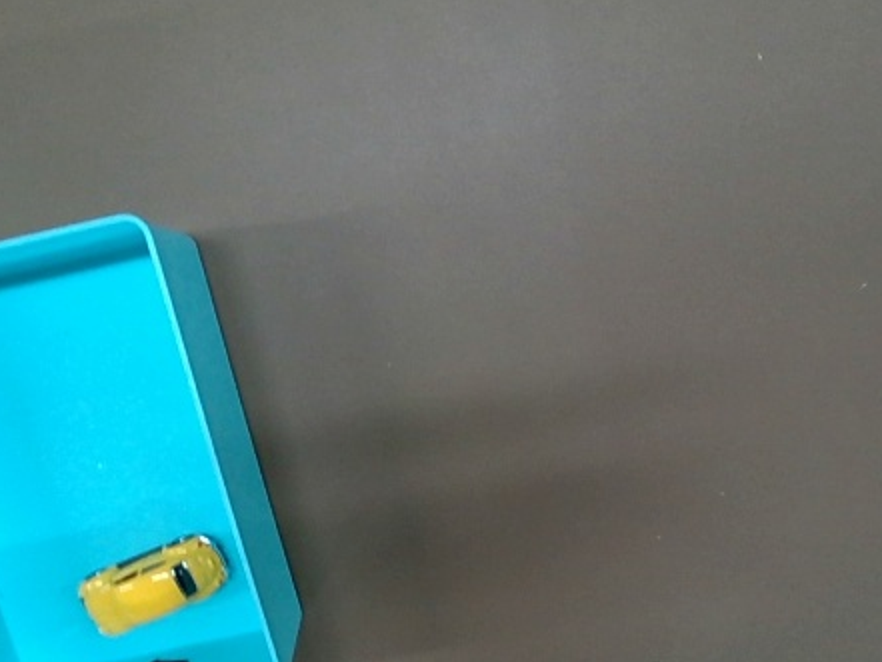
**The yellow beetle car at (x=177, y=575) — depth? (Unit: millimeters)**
525 millimeters.

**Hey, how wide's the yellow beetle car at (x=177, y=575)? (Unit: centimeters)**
4.5 centimeters.

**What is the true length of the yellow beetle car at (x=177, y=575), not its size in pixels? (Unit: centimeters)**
9.8 centimeters.

